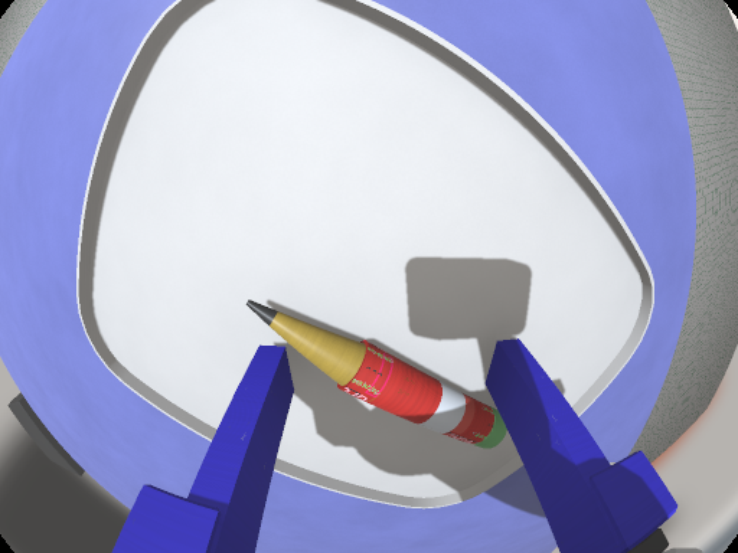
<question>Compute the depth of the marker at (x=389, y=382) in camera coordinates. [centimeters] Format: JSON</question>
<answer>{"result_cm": 8.4}</answer>
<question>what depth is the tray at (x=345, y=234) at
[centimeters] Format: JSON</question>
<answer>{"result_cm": 8.5}</answer>
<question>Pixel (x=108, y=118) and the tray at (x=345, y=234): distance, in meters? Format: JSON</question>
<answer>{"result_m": 0.103}</answer>
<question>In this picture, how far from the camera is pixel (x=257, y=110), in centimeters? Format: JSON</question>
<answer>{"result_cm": 7.1}</answer>
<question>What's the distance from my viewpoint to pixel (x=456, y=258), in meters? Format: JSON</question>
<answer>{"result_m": 0.088}</answer>
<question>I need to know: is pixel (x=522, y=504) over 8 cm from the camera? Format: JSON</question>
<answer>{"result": true}</answer>
